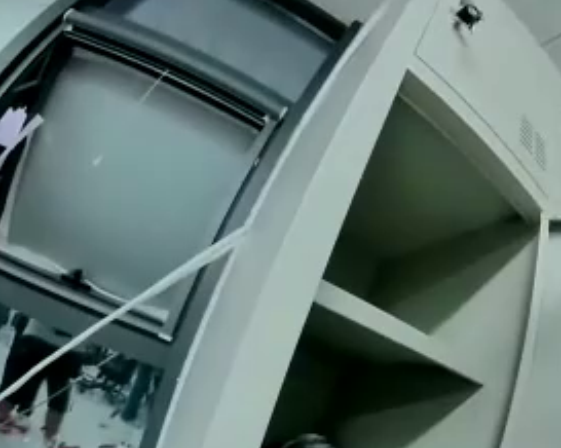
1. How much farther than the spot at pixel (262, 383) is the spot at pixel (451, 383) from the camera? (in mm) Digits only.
159
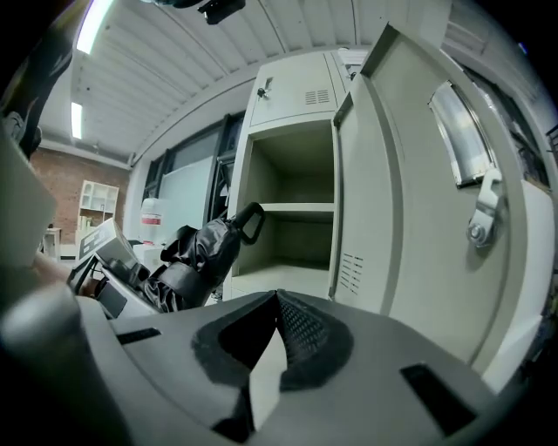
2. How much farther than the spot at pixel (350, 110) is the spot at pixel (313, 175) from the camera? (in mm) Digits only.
432
